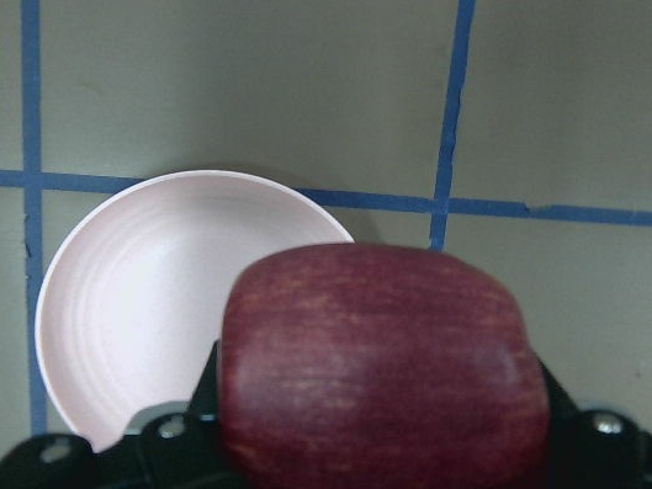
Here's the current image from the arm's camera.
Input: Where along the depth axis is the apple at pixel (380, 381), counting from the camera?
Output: 11.6 cm
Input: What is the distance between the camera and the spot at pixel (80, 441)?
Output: 10.7 cm
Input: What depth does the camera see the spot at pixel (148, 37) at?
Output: 32.0 cm
